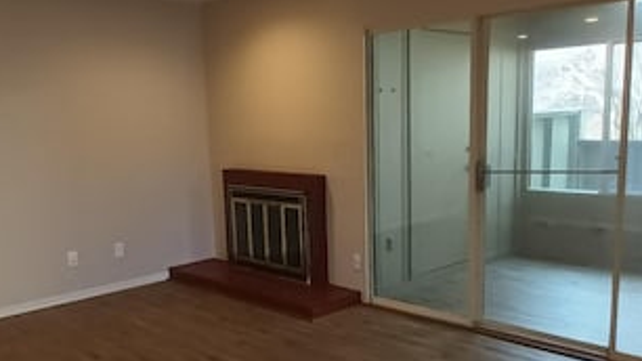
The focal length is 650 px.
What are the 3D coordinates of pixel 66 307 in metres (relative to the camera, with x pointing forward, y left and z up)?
(5.11, 2.01, -1.01)

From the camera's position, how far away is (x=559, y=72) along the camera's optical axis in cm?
435

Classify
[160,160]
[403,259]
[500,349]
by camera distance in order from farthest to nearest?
[160,160]
[403,259]
[500,349]

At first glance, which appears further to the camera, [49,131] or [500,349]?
[49,131]

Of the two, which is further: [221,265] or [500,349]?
[221,265]

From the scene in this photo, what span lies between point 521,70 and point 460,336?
1.81 m

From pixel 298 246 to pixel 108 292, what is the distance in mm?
1677

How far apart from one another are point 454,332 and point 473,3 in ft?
6.96

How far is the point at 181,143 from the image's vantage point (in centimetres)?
597

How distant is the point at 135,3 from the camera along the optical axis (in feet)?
18.2

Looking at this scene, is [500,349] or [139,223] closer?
[500,349]

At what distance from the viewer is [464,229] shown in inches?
176

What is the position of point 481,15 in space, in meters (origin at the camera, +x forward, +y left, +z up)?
(4.11, -1.00, 1.01)

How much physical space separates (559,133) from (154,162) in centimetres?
338

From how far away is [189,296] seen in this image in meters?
5.29

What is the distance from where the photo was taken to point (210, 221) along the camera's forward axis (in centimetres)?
624

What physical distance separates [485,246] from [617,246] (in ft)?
2.90

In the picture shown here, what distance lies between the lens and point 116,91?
18.0 ft

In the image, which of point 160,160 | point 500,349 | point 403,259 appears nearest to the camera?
point 500,349

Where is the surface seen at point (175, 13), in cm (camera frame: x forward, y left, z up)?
(583, 127, 145)

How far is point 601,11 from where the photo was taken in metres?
3.83

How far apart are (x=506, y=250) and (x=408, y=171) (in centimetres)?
93

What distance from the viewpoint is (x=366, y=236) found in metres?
4.92
